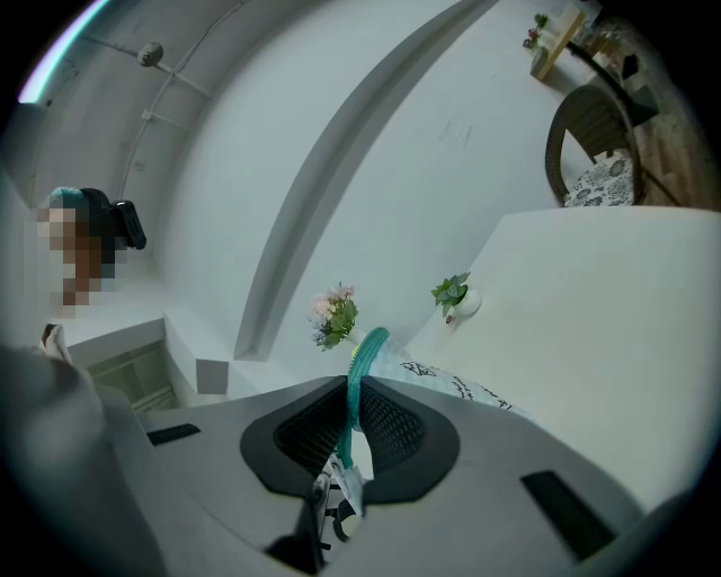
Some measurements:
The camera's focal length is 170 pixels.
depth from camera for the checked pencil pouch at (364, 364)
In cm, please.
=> 10.8 cm.
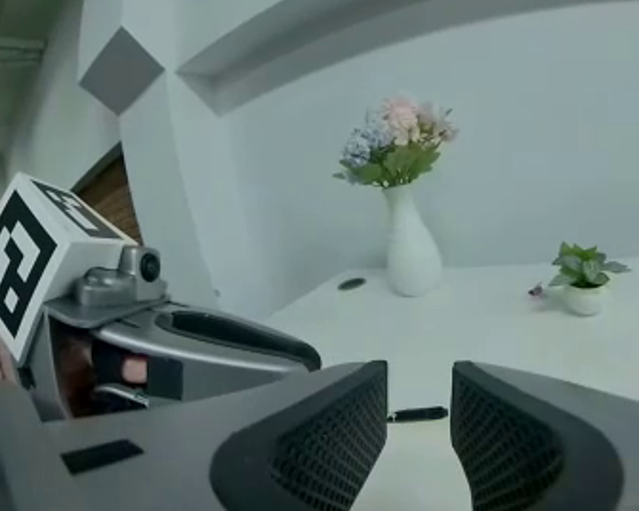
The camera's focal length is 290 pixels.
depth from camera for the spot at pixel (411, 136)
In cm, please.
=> 36.6 cm.
